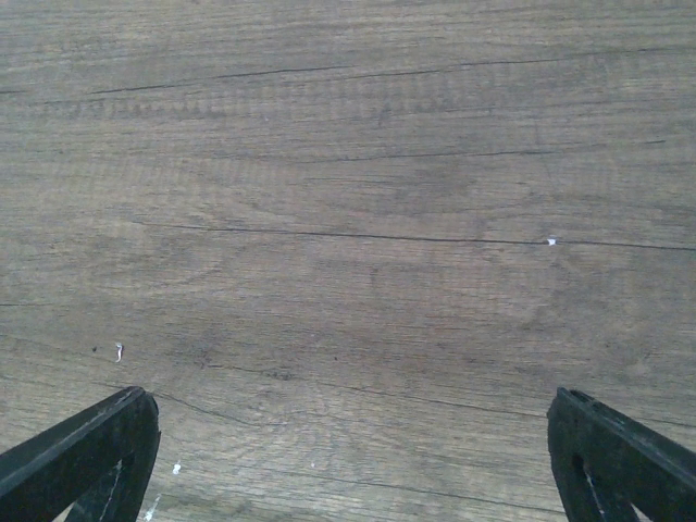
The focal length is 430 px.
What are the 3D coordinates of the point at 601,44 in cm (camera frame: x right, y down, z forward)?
(14.4, -12.2, 23.5)

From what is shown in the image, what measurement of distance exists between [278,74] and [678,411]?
26.9 cm

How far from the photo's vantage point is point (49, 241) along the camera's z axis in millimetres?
241

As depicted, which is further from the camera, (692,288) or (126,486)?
(692,288)

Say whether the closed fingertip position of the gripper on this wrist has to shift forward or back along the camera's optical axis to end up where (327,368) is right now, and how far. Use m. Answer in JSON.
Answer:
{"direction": "forward", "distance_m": 0.114}

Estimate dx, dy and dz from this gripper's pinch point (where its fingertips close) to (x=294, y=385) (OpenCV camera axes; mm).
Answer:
(-27, 27, 114)

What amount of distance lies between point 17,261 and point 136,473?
21.6cm

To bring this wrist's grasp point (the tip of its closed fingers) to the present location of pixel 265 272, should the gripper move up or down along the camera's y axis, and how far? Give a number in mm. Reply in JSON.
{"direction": "up", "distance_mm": 28}

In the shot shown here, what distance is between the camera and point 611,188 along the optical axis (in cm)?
21.6

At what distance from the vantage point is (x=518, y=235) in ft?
0.706

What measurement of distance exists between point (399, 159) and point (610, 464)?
184mm

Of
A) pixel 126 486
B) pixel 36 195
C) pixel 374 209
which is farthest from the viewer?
pixel 36 195

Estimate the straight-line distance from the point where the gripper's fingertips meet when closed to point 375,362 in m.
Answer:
0.114

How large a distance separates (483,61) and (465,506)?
0.231 metres

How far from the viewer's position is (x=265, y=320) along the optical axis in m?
0.218

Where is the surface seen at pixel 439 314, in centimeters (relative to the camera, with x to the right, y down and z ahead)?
(4.6, 2.7, 21.0)

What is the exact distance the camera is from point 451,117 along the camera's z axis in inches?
9.22

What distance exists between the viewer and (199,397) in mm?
212

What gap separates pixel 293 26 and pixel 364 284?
0.167m

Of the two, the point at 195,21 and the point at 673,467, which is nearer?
the point at 673,467

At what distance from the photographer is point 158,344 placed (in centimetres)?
22.1

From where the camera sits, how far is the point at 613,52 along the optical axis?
0.234 metres

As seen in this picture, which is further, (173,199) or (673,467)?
(173,199)

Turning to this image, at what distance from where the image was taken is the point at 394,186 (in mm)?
228

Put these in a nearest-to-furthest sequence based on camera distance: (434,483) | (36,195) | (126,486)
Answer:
(126,486), (434,483), (36,195)

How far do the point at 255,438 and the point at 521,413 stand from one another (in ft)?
0.416

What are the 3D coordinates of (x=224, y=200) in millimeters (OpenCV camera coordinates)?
(-68, -34, 236)
